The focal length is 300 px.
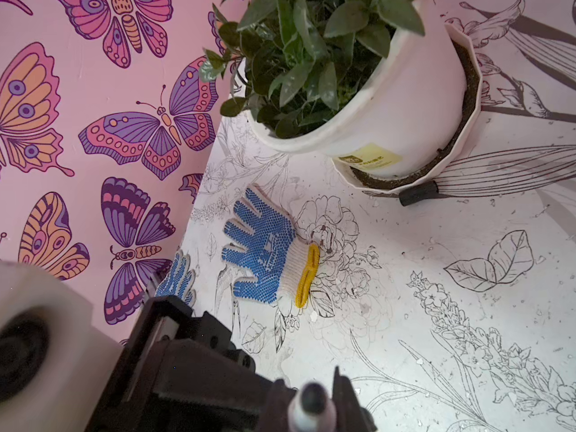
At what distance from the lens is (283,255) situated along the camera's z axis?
40.2cm

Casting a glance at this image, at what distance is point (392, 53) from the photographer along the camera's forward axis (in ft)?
0.540

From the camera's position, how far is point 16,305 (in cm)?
6.9

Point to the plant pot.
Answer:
(389,100)

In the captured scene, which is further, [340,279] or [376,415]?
[340,279]

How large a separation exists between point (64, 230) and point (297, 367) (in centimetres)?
52.2

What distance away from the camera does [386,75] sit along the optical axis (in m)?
0.168

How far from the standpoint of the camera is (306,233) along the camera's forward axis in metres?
0.390

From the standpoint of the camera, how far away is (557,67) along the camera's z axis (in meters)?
0.222

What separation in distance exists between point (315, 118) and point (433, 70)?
3.56 inches

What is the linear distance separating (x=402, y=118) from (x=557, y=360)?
0.619 feet

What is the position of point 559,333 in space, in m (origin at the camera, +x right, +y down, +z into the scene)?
(0.187, 0.076, 0.194)

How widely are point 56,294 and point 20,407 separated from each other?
24mm

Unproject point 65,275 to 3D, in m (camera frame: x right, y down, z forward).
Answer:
(-0.441, 0.112, 0.638)

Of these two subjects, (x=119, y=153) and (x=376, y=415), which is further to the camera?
(x=119, y=153)

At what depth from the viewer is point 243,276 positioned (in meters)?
0.469

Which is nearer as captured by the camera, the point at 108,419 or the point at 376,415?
the point at 108,419

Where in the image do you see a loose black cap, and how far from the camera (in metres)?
[417, 193], 0.278 metres

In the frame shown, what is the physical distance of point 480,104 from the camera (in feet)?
0.829
